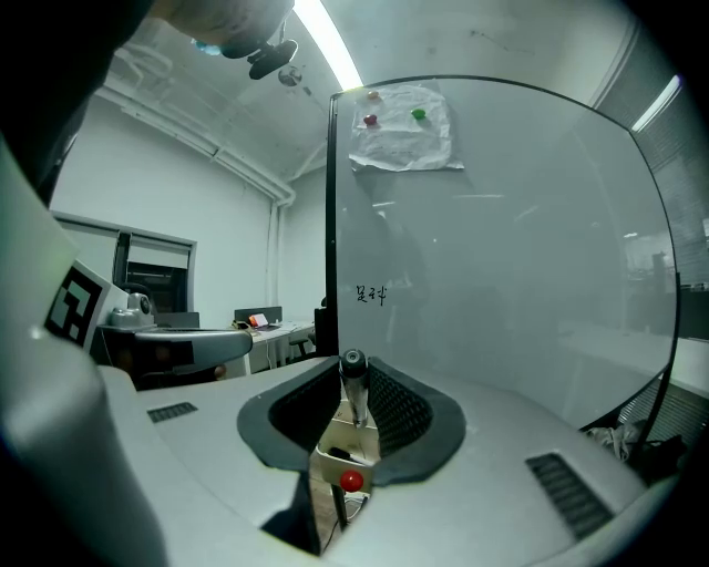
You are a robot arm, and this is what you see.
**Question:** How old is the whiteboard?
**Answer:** The photo doesn't show how old the whiteboard is.

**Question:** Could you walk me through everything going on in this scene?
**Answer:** A pale gripper with dark, textured fingers is in the foreground, with a slim, dark-topped object between them and a round red thing just below. In front of it stands a large whiteboard with a little black handwriting and a crumpled sheet held up by small coloured magnets. Behind, on the left, is a white-walled room with desks, a window and pipes near the ceiling.

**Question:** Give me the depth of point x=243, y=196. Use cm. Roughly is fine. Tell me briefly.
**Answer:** It's 203 cm away.

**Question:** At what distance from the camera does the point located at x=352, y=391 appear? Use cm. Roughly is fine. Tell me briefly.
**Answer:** It's roughly 10 cm from the lens.

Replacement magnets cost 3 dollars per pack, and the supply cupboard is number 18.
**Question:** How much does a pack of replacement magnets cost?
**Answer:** A pack costs 3 dollars.

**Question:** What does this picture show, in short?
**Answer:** It shows a wide-angle view from a gripper facing a large whiteboard in an office-like room.

